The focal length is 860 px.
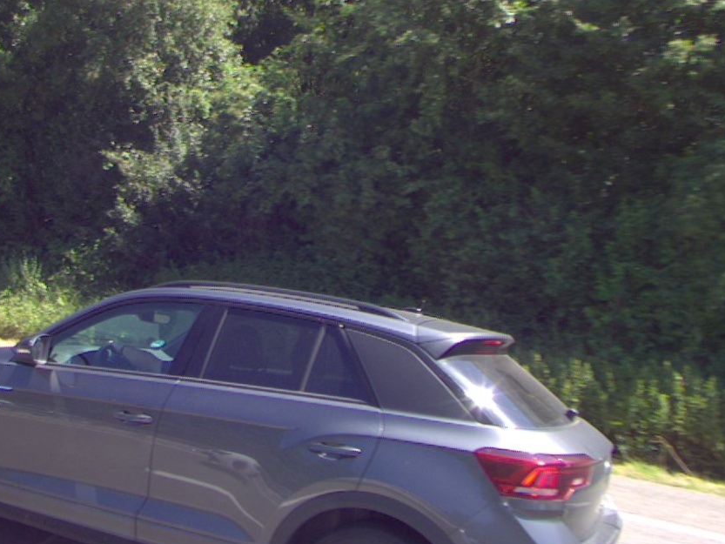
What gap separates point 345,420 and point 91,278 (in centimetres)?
1662

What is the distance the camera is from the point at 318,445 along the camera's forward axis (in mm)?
3512

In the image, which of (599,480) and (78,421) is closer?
(599,480)

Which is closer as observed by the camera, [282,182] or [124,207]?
[282,182]

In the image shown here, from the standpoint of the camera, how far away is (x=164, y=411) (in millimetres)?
3822

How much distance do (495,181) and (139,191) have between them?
7998 millimetres

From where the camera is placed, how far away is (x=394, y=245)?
18.8 m

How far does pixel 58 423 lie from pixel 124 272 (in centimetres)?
1624

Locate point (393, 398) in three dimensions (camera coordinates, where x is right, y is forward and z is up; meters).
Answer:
(0.12, 3.59, -0.50)

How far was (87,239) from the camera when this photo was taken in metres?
21.2

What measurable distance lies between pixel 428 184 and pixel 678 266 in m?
4.51

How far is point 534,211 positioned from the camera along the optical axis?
56.3 feet

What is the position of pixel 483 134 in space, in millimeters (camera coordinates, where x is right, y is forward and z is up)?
(2315, 18062, 2627)

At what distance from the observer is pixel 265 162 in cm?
1811

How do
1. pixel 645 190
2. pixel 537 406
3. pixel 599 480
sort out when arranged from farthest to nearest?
pixel 645 190 → pixel 537 406 → pixel 599 480

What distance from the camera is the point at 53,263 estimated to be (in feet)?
66.5

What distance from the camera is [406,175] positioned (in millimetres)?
17242

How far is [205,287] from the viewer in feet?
58.4

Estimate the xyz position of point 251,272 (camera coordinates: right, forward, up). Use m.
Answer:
(-2.39, 18.20, 0.01)

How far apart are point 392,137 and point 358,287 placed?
3.00m

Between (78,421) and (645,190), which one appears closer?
(78,421)

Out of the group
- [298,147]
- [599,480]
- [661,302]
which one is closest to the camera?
[599,480]

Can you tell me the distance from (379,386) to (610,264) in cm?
1316
